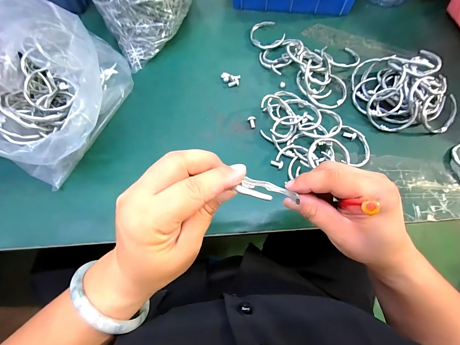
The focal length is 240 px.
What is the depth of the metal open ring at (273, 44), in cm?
42.3
